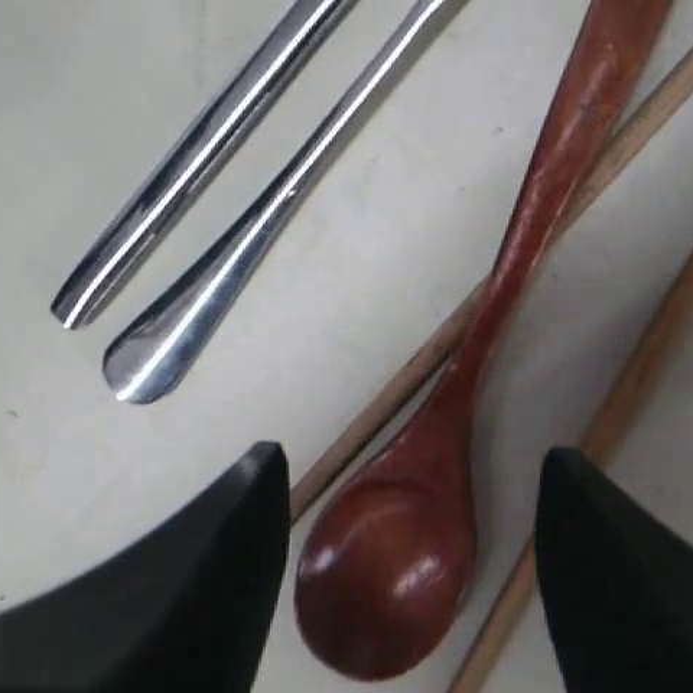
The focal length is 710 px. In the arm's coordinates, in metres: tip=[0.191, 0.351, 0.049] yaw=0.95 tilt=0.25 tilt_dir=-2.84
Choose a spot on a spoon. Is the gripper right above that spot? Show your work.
Spoon: at (404, 578)
Going straight down, the gripper lands at: (438, 420)
Offset right in the image ≈ -0.005 m
Offset up in the image ≈ -0.033 m
Image right, in the arm's axes = (cos(yaw), sin(yaw)) = (cos(0.95), sin(0.95)) = (0.582, 0.813)
Image up, in the arm's axes = (-sin(yaw), cos(yaw)) = (-0.813, 0.582)
Move = offset right × image right + offset up × image up = -0.005 × (0.582, 0.813) + (-0.033) × (-0.813, 0.582) = (0.024, -0.023) m
Target = tip + move = (0.191, 0.351) + (0.024, -0.023) = (0.215, 0.328) m
Distance to move = √(0.024² + (-0.023)²) = 0.033 m
Lined up (within 0.02 m)? 0.033 ≥ 0.02, so no
